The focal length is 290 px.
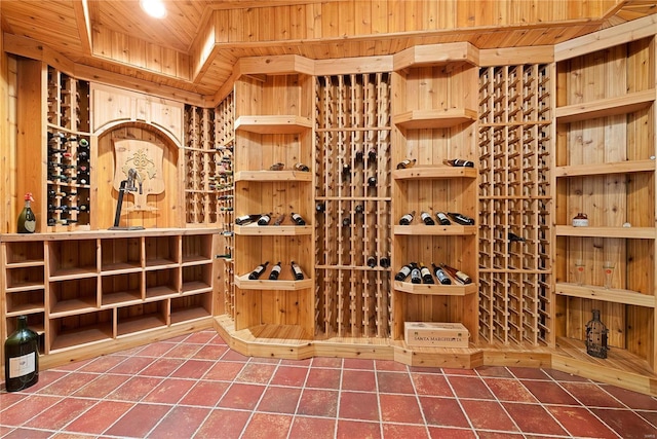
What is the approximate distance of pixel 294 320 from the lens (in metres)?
2.91

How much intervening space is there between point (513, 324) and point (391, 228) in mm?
1359

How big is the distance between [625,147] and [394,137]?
1.84 meters

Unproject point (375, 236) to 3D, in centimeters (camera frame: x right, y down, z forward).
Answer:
(44, 17, 277)

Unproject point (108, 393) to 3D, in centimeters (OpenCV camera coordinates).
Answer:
(-148, 117, 197)

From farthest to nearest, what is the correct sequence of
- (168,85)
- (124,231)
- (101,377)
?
(168,85) → (124,231) → (101,377)

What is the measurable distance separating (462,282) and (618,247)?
4.26 ft

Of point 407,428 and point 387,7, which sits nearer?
point 407,428

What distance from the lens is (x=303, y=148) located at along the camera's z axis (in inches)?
109

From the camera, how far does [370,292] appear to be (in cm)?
278

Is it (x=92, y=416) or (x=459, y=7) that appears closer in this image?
(x=92, y=416)

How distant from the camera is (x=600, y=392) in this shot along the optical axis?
2016 mm

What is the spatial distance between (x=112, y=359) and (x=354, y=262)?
220 cm

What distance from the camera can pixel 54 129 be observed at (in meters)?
2.49

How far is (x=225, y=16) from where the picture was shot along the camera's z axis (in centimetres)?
243

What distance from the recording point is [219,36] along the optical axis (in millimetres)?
2434

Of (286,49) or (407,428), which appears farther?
(286,49)

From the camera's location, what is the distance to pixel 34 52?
7.67 ft

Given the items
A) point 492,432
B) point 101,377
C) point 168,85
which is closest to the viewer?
point 492,432

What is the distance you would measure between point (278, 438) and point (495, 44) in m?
3.22

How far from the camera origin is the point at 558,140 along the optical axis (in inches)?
101

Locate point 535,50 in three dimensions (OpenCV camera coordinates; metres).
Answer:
(1.73, -1.41, 2.44)

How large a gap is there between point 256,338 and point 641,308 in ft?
10.4
